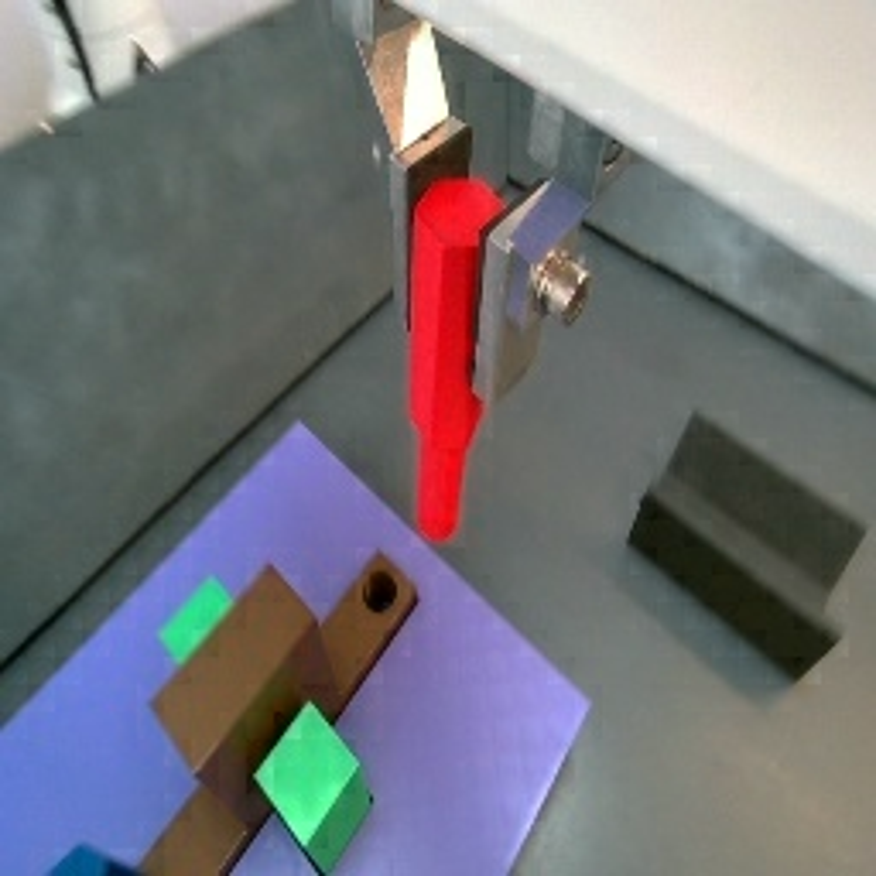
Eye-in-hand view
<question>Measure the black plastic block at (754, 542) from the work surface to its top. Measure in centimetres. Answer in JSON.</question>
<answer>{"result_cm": 4.8}</answer>
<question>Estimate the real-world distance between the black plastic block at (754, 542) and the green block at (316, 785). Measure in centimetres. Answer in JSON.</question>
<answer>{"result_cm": 32.4}</answer>
